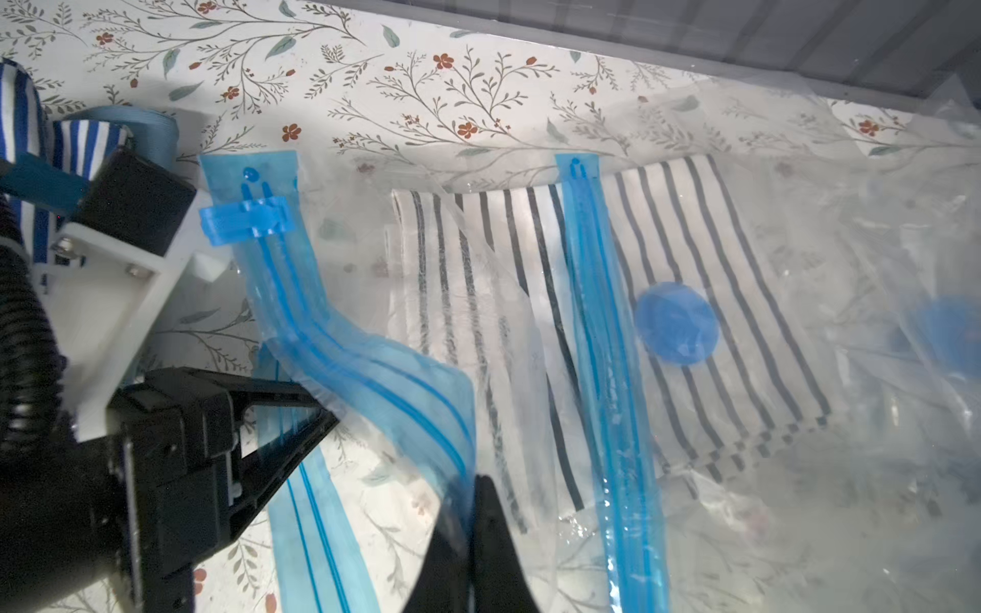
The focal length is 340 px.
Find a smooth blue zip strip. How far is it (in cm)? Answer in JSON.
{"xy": [631, 520], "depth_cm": 20.4}
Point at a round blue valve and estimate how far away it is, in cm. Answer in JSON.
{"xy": [676, 322], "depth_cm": 24.4}
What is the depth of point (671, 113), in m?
0.312
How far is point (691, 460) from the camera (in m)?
0.215
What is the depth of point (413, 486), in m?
0.208
